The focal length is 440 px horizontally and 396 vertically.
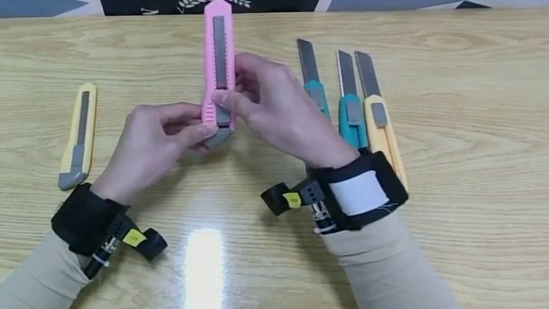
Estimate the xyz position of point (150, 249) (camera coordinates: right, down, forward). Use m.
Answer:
(-0.118, 0.102, 0.407)

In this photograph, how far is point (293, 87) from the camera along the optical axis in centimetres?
38.1

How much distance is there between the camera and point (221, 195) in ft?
1.632

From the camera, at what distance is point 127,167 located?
38.0cm

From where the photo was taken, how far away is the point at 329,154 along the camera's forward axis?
1.222ft

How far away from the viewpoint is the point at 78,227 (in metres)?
0.358

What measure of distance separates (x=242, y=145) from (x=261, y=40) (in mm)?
182

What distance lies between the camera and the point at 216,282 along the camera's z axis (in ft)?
1.479

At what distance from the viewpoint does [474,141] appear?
56.6 cm

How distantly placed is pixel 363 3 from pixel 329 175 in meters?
0.365

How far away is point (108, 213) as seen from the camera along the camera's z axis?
0.370m

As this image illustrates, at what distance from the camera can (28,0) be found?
545 mm

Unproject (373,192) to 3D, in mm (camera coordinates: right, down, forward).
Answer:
(74, 32, 370)

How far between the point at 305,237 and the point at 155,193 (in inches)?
6.80

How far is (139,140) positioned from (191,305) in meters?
0.194

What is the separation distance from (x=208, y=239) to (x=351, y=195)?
0.588ft

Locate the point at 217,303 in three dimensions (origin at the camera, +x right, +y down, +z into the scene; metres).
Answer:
(-0.058, 0.166, 0.444)

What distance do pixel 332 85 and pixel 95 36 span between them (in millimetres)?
331
